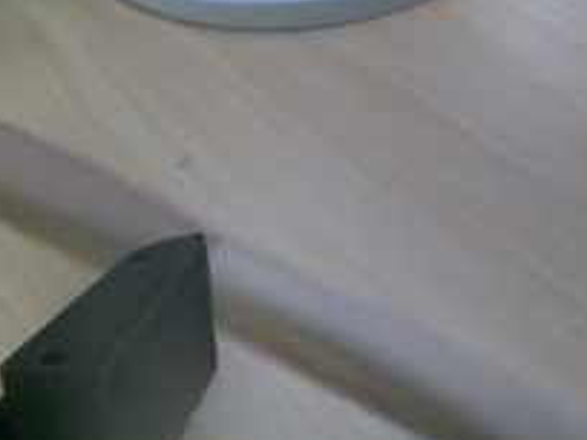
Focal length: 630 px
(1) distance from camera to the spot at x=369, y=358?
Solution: 15.6 cm
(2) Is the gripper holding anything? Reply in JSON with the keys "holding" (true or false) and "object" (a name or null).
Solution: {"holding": false, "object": null}
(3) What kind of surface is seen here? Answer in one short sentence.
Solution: It is a light surface with a wood grain.
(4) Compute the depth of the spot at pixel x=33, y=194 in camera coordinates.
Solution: 21.3 cm
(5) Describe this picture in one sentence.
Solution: A dark gripper finger is seen over a light wood-grain surface, with a pale band running diagonally across it and the curved edge of a grey object at the top.
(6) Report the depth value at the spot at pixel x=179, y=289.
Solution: 8.8 cm
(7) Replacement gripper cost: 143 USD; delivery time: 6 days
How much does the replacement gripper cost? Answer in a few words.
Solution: 143 USD
